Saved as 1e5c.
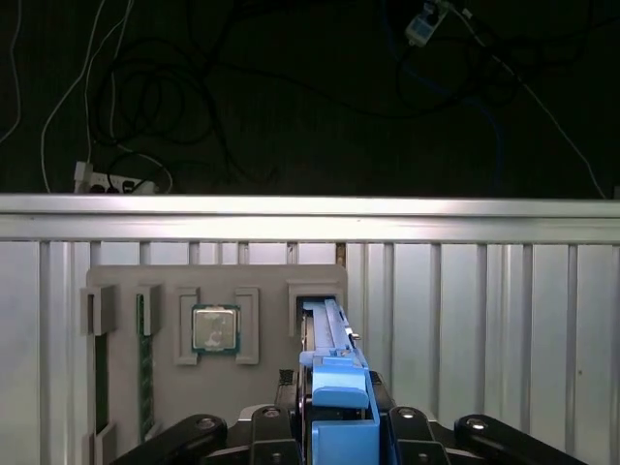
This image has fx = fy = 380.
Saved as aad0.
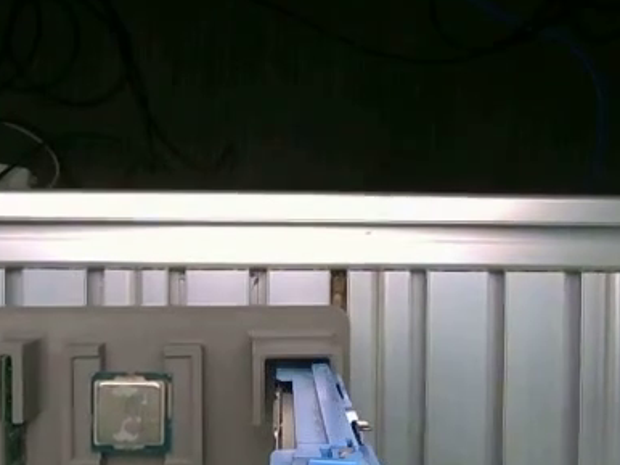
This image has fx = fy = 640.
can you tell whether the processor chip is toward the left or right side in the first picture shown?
left
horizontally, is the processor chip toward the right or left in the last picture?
left
